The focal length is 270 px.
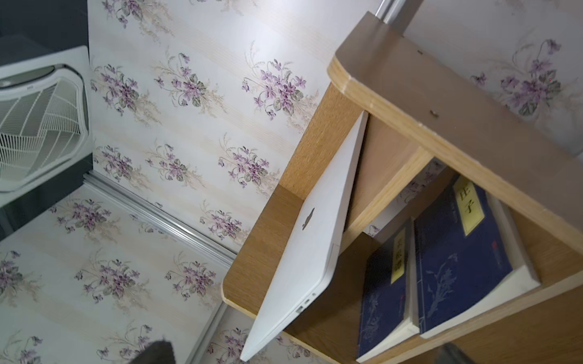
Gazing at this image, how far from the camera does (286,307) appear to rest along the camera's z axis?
0.23 metres

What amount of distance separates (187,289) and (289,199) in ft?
1.51

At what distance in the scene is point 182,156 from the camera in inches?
29.07

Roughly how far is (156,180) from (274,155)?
37.8cm

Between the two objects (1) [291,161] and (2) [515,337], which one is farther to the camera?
(1) [291,161]

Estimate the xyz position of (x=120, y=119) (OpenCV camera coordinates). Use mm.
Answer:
(-447, -150, 731)

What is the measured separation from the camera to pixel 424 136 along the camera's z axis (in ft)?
0.56

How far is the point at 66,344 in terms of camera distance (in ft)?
1.93

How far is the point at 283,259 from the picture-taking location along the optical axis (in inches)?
15.45

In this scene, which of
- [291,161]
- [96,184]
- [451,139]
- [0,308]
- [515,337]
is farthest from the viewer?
[96,184]

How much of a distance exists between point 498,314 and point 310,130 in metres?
0.34

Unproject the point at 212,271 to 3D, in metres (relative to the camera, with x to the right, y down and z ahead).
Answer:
(-0.243, 0.261, 0.828)

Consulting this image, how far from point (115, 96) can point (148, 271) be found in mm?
436

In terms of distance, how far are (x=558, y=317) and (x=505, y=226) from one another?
0.19 metres

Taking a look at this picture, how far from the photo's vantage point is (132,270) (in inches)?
28.92

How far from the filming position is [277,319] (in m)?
0.24

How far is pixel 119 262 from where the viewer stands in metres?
0.73

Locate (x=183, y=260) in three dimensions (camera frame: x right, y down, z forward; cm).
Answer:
(-32.6, 22.2, 81.3)

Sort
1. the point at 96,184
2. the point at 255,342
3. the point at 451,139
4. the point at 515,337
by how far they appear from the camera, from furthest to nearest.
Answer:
the point at 96,184, the point at 515,337, the point at 255,342, the point at 451,139

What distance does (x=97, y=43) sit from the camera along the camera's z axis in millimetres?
640

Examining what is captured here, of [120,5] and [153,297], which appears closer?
[120,5]

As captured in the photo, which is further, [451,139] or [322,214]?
[322,214]

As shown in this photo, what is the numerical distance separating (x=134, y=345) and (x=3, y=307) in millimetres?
274
